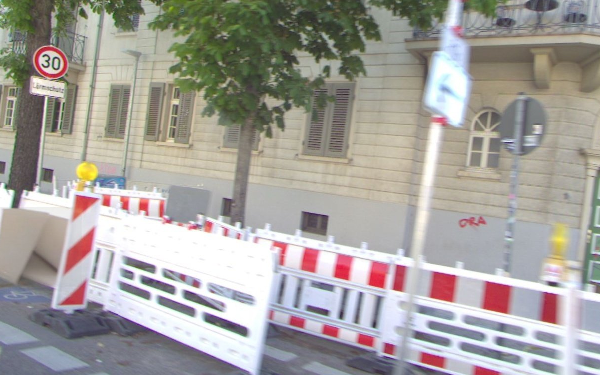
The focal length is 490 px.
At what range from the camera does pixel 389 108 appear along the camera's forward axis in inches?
415

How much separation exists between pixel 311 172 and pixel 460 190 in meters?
3.51

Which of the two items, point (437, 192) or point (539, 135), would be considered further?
point (437, 192)

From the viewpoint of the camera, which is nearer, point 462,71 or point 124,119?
point 462,71

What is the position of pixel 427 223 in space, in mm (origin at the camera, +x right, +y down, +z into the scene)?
(2688, 732, 10142)

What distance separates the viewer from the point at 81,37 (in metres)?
17.7

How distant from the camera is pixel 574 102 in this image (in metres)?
8.80

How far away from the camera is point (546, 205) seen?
8.86m

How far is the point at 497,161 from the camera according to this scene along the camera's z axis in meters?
10.6

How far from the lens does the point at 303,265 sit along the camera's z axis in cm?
545

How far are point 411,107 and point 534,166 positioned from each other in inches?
107

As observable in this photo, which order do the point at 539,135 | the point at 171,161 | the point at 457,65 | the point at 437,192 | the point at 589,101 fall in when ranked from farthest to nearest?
the point at 171,161, the point at 437,192, the point at 589,101, the point at 539,135, the point at 457,65

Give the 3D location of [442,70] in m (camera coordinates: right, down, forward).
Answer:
(0.84, -0.66, 2.85)

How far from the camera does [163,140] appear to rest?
48.4 ft

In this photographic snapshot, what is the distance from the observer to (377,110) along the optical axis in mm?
10744

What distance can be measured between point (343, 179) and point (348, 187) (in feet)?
0.77

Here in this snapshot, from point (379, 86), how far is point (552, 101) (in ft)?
11.6

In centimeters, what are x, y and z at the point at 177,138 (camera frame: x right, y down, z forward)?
(-348, -133, 1430)

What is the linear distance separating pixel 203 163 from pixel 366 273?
925 centimetres

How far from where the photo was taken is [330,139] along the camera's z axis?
11.4m

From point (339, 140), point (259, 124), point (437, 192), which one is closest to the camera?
point (259, 124)

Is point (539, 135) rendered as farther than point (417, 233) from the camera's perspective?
No

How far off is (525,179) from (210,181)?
793 centimetres
